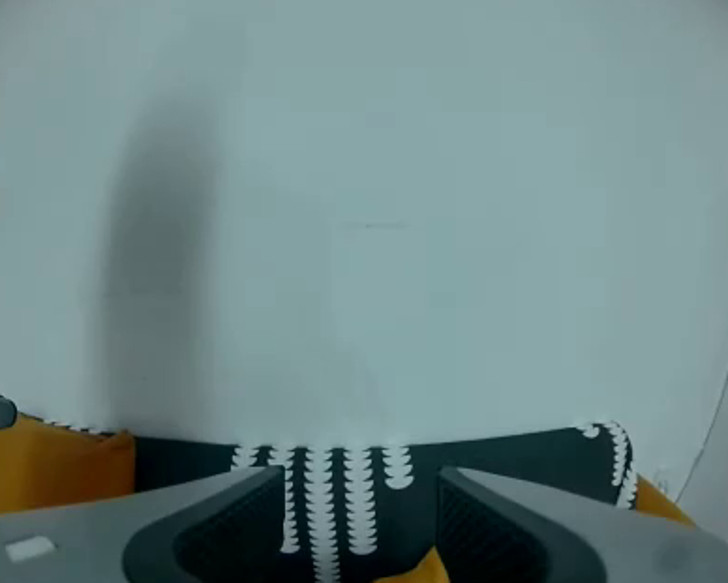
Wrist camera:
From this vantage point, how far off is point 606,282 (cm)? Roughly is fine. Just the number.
43
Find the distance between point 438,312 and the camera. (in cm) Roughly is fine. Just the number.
43
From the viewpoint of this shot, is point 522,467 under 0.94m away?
yes
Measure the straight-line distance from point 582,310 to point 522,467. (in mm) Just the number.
296
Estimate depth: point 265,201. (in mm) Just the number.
413
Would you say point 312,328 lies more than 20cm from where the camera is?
yes
